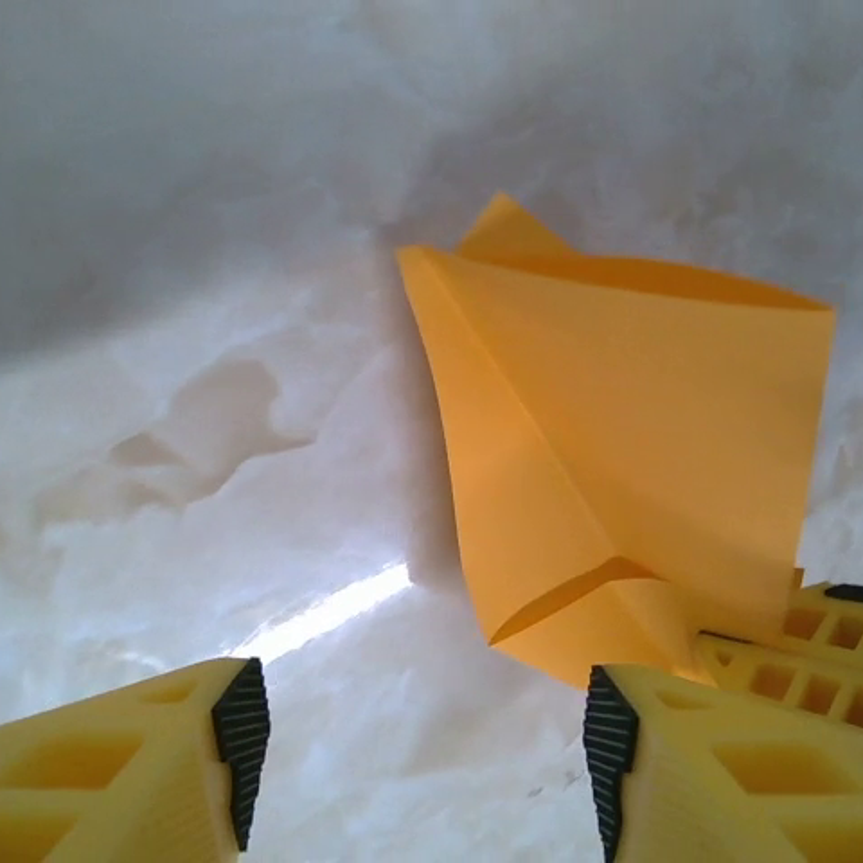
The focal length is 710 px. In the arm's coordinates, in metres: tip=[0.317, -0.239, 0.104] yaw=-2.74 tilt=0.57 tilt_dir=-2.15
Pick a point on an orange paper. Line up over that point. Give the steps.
Orange paper: at (574, 522)
Spot straight below the gripper: (253, 526)
Error right in the image ≈ 0.083 m
Error up in the image ≈ -0.004 m
Image right, in the arm's axes = (cos(yaw), sin(yaw)) = (cos(-2.74), sin(-2.74)) = (-0.920, -0.391)
Image up, in the arm's axes = (-sin(yaw), cos(yaw)) = (0.391, -0.920)
Move = error right × image right + error up × image up = 0.083 × (-0.920, -0.391) + (-0.004) × (0.391, -0.920) = (-0.078, -0.029) m
Goal = tip + move = (0.317, -0.239) + (-0.078, -0.029) = (0.239, -0.268) m
Length of the move = √((-0.078)² + (-0.029)²) = 0.083 m
Lined up to begin with (within 0.02 m)? 0.083 ≥ 0.02, so no
